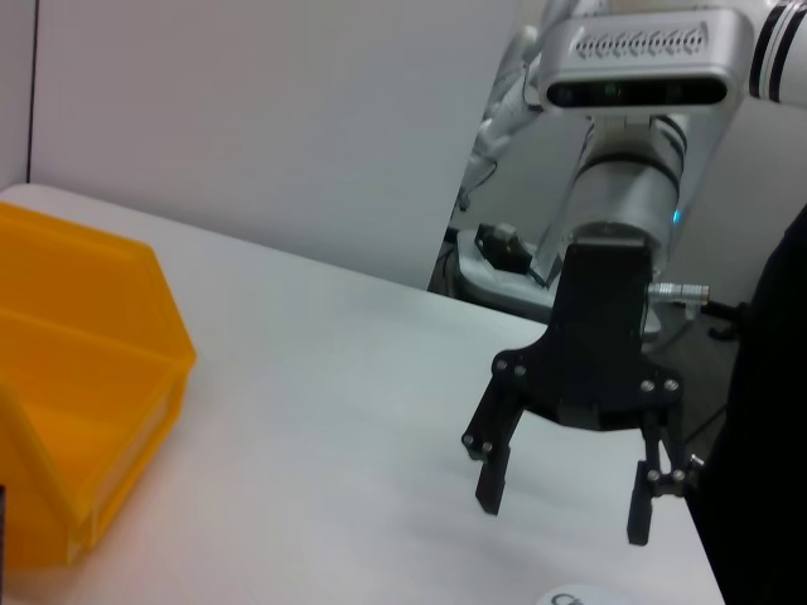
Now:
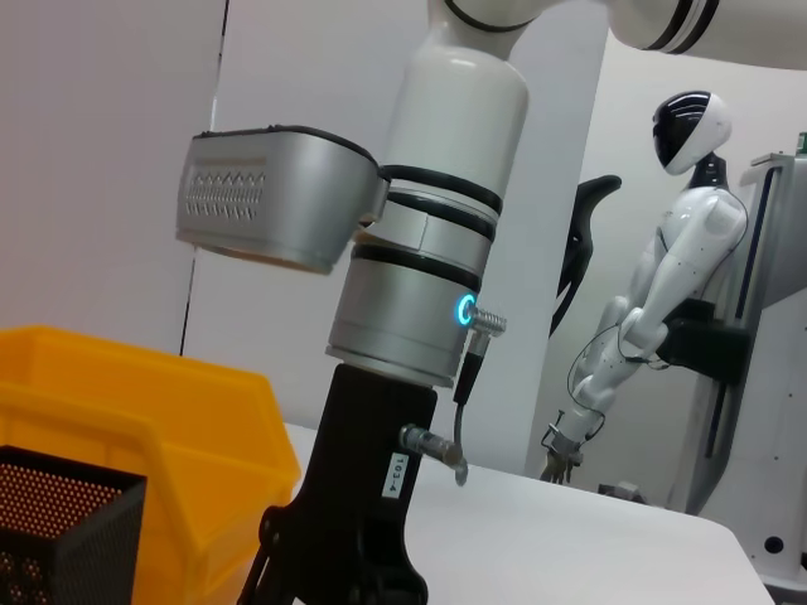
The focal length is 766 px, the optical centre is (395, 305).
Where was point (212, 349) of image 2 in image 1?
[71, 125]
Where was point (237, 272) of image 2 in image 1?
[98, 30]
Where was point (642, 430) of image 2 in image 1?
[528, 169]
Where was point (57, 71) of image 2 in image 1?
out of view
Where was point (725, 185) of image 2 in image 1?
out of view
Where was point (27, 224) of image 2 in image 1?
out of view
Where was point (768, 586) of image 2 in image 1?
hidden
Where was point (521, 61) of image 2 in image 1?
out of view
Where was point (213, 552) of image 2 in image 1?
[99, 500]
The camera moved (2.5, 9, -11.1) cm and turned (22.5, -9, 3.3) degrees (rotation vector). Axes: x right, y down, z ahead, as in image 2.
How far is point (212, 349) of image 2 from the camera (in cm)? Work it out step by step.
In image 1: (71, 125)
Lens distortion: small
Corrected for the turn = (71, 125) rotated by (-22.5, 9, -3.3) degrees = (208, 446)
Shift in y = 446 - 349 = 97 px
Pixels from centre = 446 - 305 = 141 px
Depth = (focal length * move down - pixels from centre * move ahead) / shift = (766 * 9 - 141 * (-11.1)) / 97 = (6894 - (-1565.1)) / 97 = 8459.1 / 97 = 87.2 cm
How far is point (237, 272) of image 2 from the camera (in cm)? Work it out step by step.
In image 1: (98, 30)
Lens distortion: small
Corrected for the turn = (98, 30) rotated by (-22.5, 9, -3.3) degrees = (237, 360)
Shift in y = 360 - 272 = 88 px
Pixels from centre = 360 - 305 = 55 px
Depth = (focal length * move down - pixels from centre * move ahead) / shift = (766 * 9 - 55 * (-11.1)) / 88 = (6894 - (-610.5)) / 88 = 7504.5 / 88 = 85.3 cm
